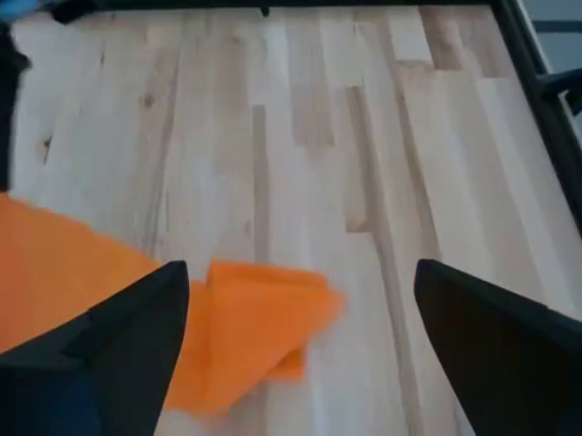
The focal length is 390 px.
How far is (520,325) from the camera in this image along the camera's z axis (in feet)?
0.235

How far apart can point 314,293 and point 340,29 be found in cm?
34.3

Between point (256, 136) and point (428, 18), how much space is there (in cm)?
28.3

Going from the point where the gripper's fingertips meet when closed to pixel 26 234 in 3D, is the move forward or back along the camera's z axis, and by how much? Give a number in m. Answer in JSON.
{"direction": "forward", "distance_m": 0.102}

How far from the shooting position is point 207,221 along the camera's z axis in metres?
0.378

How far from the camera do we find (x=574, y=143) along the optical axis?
0.416m

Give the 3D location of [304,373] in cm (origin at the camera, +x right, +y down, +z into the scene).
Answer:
(1.1, 12.8, 32.4)

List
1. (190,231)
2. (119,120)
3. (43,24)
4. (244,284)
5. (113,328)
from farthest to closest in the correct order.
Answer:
(43,24) → (119,120) → (190,231) → (244,284) → (113,328)

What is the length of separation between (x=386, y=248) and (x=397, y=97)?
186mm

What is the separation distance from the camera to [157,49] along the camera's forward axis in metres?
0.467

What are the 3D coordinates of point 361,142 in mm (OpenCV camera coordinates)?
(75, -81, 424)

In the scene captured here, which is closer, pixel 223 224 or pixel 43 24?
pixel 223 224

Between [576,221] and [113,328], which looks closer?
[113,328]

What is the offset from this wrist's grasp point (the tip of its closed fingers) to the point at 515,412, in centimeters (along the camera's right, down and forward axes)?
(3.7, 1.7, -3.7)

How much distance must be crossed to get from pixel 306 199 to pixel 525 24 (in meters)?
0.361

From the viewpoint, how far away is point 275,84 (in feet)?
1.483

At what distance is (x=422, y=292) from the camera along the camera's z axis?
105mm

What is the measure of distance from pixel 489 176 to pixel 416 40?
7.80 inches

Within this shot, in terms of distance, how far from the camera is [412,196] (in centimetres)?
39.9

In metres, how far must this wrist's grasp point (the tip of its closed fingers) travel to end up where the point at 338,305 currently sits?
0.243

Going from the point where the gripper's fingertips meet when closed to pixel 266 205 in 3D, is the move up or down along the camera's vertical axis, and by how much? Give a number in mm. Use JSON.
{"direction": "up", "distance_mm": 31}

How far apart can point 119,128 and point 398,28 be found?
0.361 metres

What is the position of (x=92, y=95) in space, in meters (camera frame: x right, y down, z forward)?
(-0.227, -0.141, 0.433)

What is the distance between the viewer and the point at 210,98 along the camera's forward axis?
440mm

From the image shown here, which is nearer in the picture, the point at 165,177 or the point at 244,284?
the point at 244,284

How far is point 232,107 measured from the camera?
436 mm

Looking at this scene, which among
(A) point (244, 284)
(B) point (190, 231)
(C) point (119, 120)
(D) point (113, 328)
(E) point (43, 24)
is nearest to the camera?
(D) point (113, 328)
